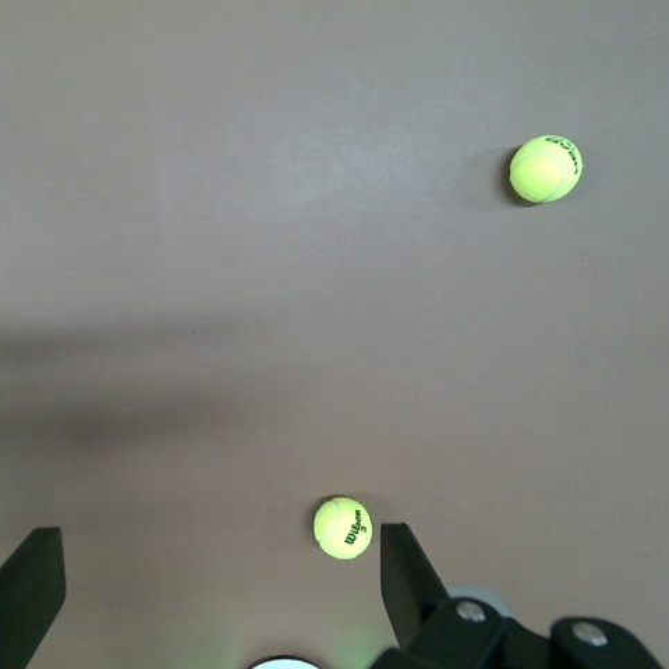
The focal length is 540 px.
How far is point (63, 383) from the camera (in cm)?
64.3
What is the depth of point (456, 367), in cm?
63.2
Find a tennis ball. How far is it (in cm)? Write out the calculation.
Pixel: (548, 166)
Opposite edges: (546, 135), (546, 201)
Size in pixels = 201 - 135 = 66 px
Real size ~ 6.4 cm
Distance from the camera = focal length * real size / size in pixels = 540 * 6.4 / 66 = 52.4 cm
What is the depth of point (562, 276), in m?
0.609
